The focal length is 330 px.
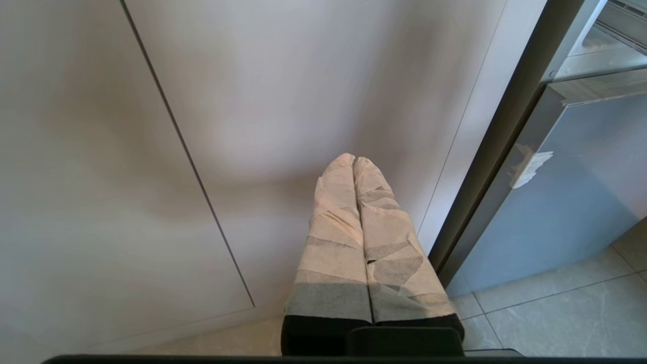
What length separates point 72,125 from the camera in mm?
394

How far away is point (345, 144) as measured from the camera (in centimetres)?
54.4

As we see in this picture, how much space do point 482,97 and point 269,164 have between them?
37.1cm

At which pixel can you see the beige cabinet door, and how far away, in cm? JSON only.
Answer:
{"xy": [283, 86], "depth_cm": 43.2}

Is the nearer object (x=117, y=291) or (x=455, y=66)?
(x=455, y=66)

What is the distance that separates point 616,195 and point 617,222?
22.5 cm

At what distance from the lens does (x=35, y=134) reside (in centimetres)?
39.1

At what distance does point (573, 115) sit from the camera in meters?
0.501

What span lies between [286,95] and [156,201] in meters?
0.273

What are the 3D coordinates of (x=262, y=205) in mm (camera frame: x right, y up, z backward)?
(-110, -37, -604)

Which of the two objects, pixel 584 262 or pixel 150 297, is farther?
pixel 584 262

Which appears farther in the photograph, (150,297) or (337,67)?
(150,297)

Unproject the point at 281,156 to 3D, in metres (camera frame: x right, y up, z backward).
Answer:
(-0.065, 0.045, -0.526)

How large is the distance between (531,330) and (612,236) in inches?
15.26

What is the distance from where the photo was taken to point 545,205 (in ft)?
2.346

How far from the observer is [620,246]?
1.173m

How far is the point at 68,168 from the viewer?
43.7 centimetres

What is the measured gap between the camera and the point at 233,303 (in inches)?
34.88
